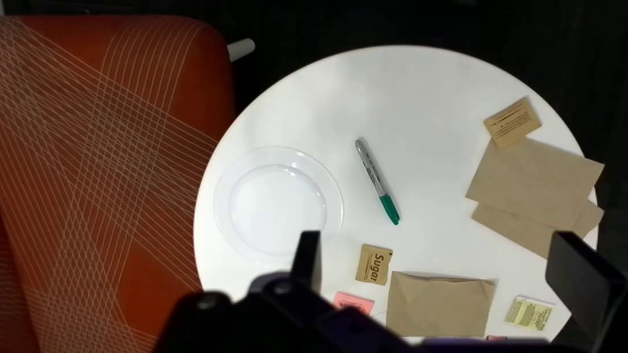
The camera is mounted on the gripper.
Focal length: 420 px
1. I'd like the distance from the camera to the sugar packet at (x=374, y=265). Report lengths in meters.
0.642 m
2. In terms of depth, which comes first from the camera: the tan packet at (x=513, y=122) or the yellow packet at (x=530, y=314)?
the tan packet
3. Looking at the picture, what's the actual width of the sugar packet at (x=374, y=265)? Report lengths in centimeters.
4.7 cm
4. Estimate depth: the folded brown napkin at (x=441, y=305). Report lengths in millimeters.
664 mm
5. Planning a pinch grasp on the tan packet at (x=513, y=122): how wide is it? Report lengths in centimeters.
6.5 cm
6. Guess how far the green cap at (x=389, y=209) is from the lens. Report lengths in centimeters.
59.9 cm
